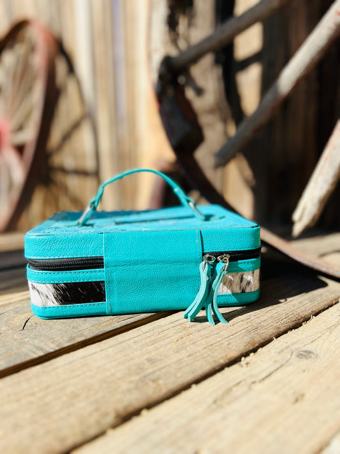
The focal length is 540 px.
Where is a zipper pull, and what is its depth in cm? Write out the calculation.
Position in the image: (216, 287)
Endpoints: (214, 324), (222, 255)
Apparent size = sqrt((222 - 214)**2 + (324 - 255)**2) = 69 px
Physical size ~ 6.5 cm
Distance from the camera = focal length * physical size / apparent size = 540 * 6.5 / 69 = 50.9 cm
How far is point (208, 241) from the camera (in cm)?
51.1
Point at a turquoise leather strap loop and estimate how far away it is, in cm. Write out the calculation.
Position in the image: (119, 176)
Endpoints: (90, 202), (184, 193)
Apparent size = sqrt((184 - 90)**2 + (202 - 193)**2) = 94 px
Physical size ~ 10.3 cm
Distance from the camera = focal length * physical size / apparent size = 540 * 10.3 / 94 = 59.2 cm
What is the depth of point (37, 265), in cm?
50.1
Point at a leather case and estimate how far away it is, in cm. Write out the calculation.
Position in the image: (143, 260)
Endpoints: (29, 264), (258, 255)
Apparent size = sqrt((258 - 29)**2 + (264 - 255)**2) = 229 px
Physical size ~ 21.7 cm
Distance from the camera = focal length * physical size / apparent size = 540 * 21.7 / 229 = 51.2 cm
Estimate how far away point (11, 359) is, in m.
0.44
